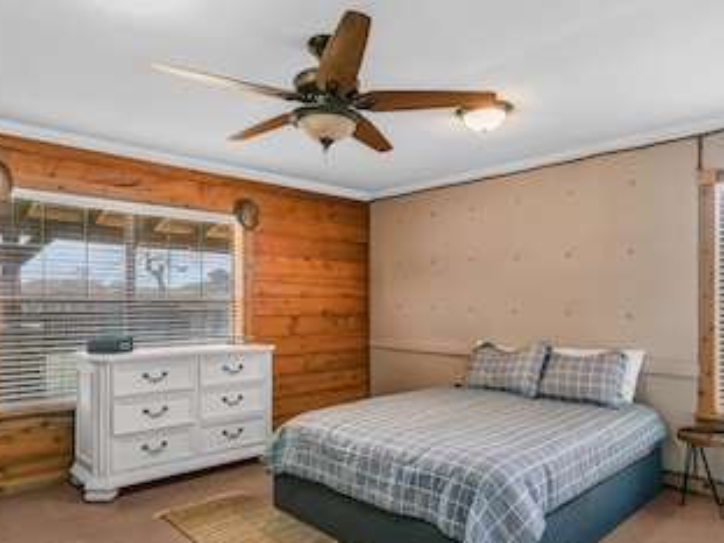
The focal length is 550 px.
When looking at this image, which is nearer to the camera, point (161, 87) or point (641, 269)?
point (161, 87)

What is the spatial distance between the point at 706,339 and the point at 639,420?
73 centimetres

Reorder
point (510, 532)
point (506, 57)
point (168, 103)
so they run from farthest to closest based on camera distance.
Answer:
point (168, 103), point (506, 57), point (510, 532)

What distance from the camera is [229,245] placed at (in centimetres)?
479

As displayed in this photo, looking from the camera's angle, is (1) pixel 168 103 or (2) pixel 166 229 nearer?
(1) pixel 168 103

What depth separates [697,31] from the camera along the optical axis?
2.46 metres

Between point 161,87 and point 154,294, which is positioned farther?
point 154,294

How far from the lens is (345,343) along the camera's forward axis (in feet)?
18.5

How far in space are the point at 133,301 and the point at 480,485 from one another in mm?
3032

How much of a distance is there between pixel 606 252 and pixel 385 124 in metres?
1.88

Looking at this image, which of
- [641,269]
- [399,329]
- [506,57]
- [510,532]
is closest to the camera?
[510,532]

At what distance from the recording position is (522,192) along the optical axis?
4.62 m

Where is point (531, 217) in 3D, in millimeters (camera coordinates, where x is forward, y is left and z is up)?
(4548, -1385, 419)

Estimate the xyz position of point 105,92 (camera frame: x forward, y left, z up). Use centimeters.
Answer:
(312, 143, 98)

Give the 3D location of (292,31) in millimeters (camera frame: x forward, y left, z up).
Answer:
(2416, 300, 1011)

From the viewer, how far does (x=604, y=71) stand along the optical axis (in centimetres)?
286

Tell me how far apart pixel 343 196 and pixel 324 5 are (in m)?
3.45

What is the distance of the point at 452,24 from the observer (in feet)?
7.80

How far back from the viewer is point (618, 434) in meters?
3.10

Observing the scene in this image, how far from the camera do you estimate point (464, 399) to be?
12.3 ft

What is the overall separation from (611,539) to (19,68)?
3929 mm

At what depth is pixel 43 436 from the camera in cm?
366

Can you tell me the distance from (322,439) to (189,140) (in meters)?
2.37
